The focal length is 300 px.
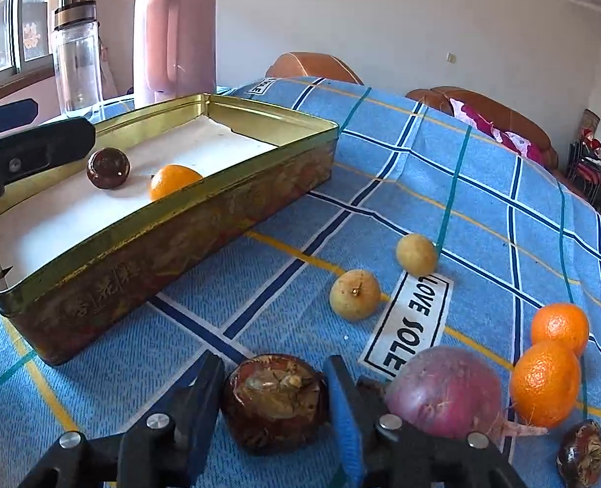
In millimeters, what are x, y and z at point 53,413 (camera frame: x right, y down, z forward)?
(-109, 72, 84)

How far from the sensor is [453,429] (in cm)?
7.2

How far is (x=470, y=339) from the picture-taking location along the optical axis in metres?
0.15

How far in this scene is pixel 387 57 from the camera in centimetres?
217.0

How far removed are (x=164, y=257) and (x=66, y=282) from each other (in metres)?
0.06

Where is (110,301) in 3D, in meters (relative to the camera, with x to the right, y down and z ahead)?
(-0.093, 0.026, 0.125)

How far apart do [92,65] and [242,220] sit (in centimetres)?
33.7

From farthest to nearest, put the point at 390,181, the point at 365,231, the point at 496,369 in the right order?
the point at 390,181
the point at 365,231
the point at 496,369

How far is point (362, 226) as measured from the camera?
0.741ft

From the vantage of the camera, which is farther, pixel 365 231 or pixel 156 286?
pixel 365 231

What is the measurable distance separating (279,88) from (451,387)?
17.79 inches

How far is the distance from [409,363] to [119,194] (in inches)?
9.37

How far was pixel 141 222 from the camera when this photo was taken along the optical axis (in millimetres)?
125

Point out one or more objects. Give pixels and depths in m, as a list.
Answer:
- dark brown wrinkled round fruit (274, 402): 0.092 m
- blue checked tablecloth (490, 203): 0.298 m
- gold rectangular tin (150, 262): 0.140 m

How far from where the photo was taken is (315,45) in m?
2.07

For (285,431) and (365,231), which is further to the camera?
(365,231)

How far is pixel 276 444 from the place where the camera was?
88mm

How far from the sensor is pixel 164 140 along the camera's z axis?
0.31m
